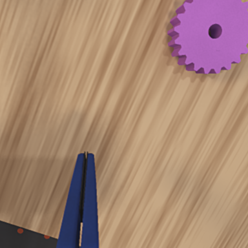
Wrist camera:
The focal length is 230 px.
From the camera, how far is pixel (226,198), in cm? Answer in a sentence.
Along the camera's viewing axis, pixel (226,198) is 19.2 centimetres out.
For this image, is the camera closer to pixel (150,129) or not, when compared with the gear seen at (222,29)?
no
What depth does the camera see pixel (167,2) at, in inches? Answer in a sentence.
Pixel (167,2) has a depth from the camera of 6.0 inches.
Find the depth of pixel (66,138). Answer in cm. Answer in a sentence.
From the viewpoint of this photo, pixel (66,138) is 16.6 centimetres away.
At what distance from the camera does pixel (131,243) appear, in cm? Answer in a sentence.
The camera sees pixel (131,243) at a depth of 19.2 centimetres.
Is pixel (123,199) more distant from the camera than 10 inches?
no
